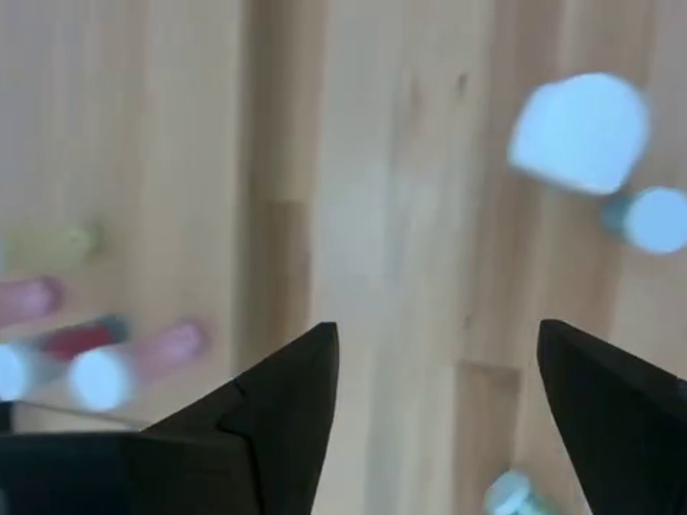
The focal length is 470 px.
**If I'm facing the camera, should I look to my left or right of the white cap at (583, 128) to find the small pink bottle at (112, 371)?**
Right

**Is it false or true that the white cap at (583, 128) lies on the side of the small pink bottle at (112, 371) opposite the left?**
True

**In OpenGL-style texture coordinates with v = 0 at the bottom of the image, which has the smaller v, the small pink bottle at (112, 371) or the white cap at (583, 128)?**
The small pink bottle

